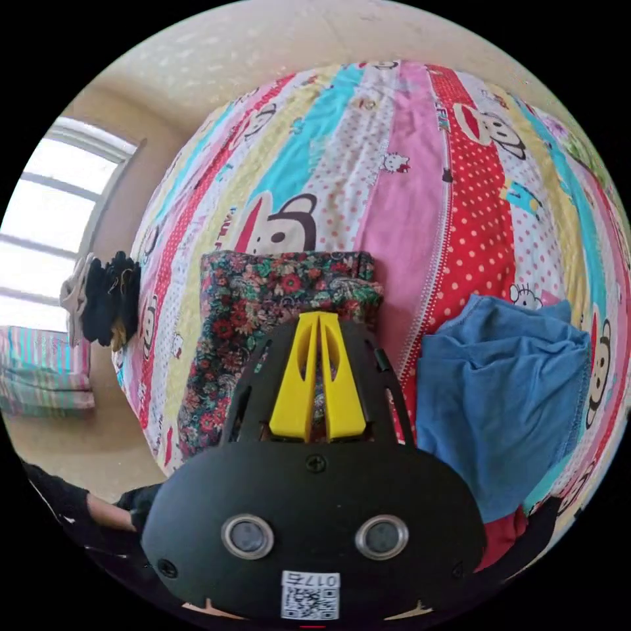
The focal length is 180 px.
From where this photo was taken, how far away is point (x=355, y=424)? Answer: In this image, the depth of point (x=355, y=424) is roughly 6.1 cm.
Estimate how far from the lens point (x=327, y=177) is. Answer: Relative to the camera, point (x=327, y=177) sits at a depth of 20.8 cm.
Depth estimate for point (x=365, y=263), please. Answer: The image puts point (x=365, y=263) at a depth of 16.6 cm.
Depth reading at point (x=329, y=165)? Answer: The distance between the lens and point (x=329, y=165) is 20.9 cm.
